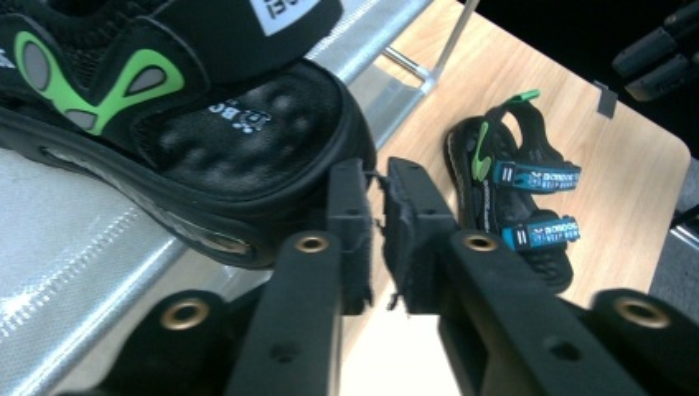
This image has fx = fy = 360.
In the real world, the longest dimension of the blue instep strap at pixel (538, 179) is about three inches.
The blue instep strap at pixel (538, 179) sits eleven inches from the camera.
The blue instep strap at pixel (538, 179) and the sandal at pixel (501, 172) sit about one inch from each other.
